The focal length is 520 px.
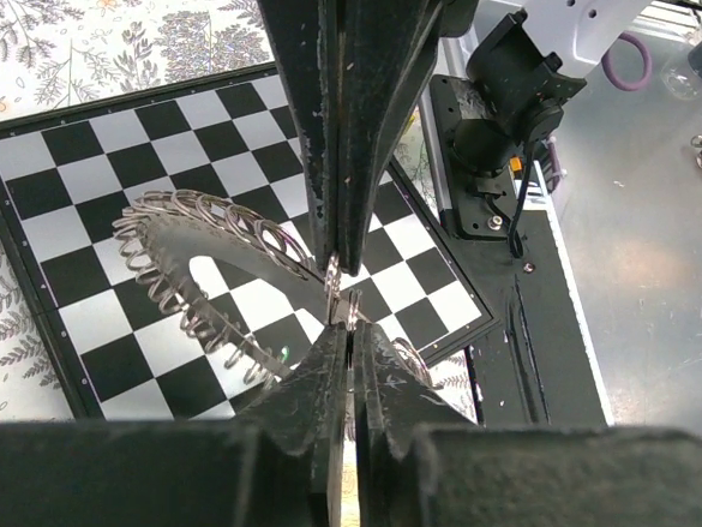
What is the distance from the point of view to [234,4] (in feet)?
1.768

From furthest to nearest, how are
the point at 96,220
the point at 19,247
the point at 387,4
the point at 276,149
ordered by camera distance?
1. the point at 276,149
2. the point at 96,220
3. the point at 19,247
4. the point at 387,4

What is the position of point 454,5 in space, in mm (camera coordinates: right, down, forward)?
(30, -74, 147)

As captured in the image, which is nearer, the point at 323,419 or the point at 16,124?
the point at 323,419

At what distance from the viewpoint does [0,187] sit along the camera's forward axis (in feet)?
1.217

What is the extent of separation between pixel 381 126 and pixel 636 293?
0.490 meters

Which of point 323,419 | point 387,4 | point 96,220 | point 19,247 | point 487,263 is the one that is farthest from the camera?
point 487,263

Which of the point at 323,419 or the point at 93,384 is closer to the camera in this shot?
the point at 323,419

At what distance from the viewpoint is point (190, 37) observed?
19.86 inches

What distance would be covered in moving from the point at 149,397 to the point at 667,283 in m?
0.510

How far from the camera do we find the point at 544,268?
0.495 metres

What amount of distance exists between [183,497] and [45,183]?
417 mm

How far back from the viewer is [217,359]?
36.0 centimetres

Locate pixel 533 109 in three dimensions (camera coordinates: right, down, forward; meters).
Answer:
(0.148, -0.125, 0.416)

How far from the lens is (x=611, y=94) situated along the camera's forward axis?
0.646m

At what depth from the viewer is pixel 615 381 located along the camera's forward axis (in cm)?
46.2

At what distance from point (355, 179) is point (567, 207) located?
18.67 inches

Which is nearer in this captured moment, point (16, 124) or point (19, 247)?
point (19, 247)

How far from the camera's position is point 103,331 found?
34.8cm

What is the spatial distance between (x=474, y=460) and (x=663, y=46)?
35.01 inches

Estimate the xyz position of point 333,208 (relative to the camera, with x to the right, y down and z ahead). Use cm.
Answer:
(-0.4, -1.4, 13.2)

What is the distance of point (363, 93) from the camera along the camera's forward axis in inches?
4.55

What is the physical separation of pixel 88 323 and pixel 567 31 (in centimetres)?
39.5
